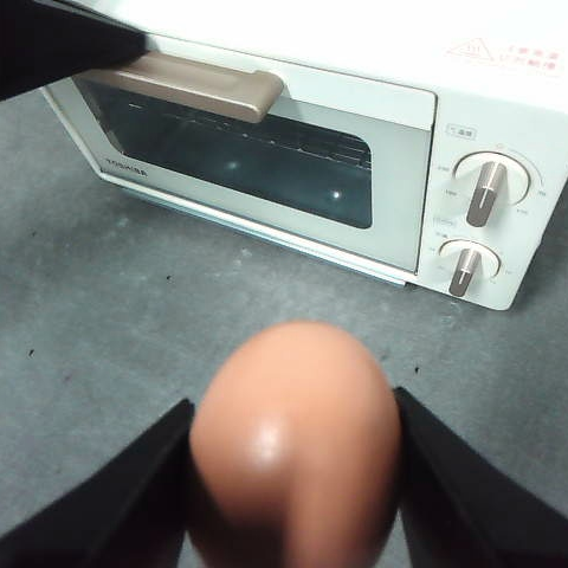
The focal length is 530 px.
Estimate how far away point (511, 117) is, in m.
0.231
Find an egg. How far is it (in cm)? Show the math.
Pixel: (295, 437)
Edge pixels: (189, 443), (399, 446)
Apparent size = √((399 − 189)² + (446 − 443)²) = 210 px
Physical size ≈ 3.8 cm
Distance = focal length × physical size / apparent size = 530 × 3.8 / 210 = 9.6 cm
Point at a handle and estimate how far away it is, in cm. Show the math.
Pixel: (215, 89)
Edge pixels: (176, 104), (187, 59)
Apparent size = √((187 − 176)² + (104 − 59)²) = 46 px
Physical size ≈ 2.5 cm
Distance = focal length × physical size / apparent size = 530 × 2.5 / 46 = 28.8 cm
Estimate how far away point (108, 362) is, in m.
0.414
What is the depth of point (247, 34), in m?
0.269
